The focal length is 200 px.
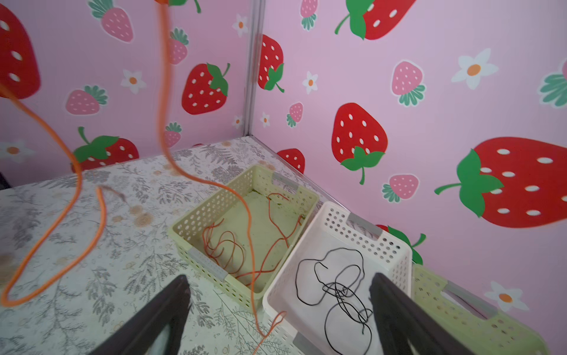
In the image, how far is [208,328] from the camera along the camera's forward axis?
33.1 cm

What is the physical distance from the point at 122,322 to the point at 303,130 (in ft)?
2.085

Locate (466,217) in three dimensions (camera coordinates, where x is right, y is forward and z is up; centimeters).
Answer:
(41.3, 44.0, -9.3)

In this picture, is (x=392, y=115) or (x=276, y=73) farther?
(x=276, y=73)

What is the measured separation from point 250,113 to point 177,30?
38.2 centimetres

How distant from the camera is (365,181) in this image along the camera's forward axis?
0.591m

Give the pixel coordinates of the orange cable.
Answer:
(163,92)

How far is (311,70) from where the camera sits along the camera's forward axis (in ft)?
2.074

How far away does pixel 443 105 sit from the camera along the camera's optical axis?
42.4 cm

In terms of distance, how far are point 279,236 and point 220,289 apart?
0.173 metres

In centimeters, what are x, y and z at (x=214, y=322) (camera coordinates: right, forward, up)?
(-11.2, 33.8, -23.9)

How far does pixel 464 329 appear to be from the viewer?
0.395m

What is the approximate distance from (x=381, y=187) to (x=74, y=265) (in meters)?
0.704

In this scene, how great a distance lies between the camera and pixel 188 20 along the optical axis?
590 mm

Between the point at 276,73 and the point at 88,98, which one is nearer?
the point at 88,98

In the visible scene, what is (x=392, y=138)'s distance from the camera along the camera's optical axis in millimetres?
512

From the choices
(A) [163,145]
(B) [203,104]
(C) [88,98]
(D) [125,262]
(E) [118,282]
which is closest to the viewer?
(E) [118,282]

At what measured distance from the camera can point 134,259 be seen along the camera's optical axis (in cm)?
39.3
